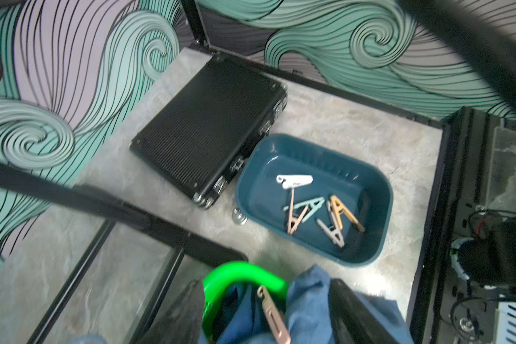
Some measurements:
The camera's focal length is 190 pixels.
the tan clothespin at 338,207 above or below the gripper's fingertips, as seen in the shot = Above.
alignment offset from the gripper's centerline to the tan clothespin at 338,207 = Right: 135 millimetres, then down: 121 millimetres.
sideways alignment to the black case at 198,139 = Left: 130 millimetres.
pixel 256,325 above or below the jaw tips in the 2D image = Below.
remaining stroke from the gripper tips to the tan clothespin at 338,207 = 231 millimetres.
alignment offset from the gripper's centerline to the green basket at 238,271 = Left: 35 millimetres, then down: 134 millimetres.
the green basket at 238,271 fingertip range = 180 millimetres.
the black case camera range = 380 millimetres.
